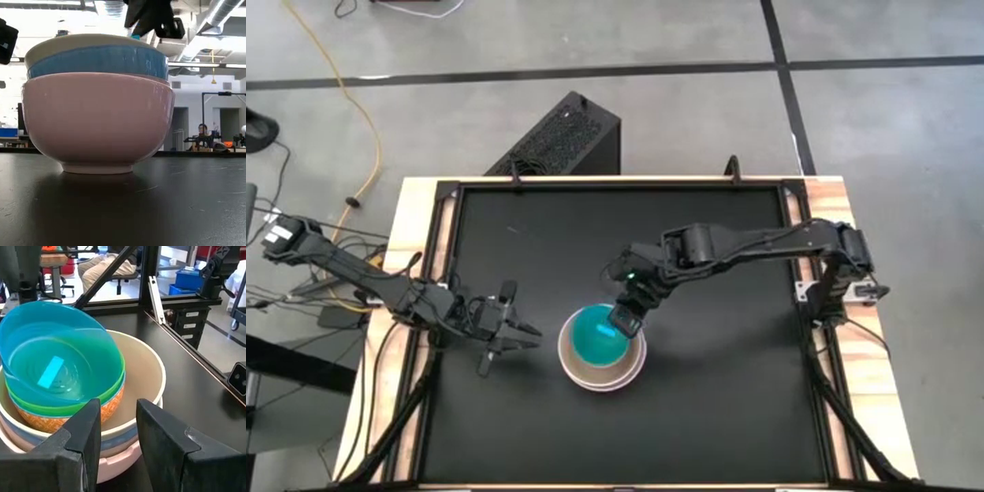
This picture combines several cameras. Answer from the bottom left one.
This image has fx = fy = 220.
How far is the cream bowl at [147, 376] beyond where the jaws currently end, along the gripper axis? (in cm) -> 13.0 centimetres
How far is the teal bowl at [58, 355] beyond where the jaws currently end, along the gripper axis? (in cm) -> 14.6 centimetres
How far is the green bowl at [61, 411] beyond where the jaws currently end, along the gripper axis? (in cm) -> 5.9 centimetres
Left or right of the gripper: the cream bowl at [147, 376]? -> right
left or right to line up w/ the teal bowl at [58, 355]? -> left
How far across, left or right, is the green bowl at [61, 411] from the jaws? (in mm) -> left 39 millimetres
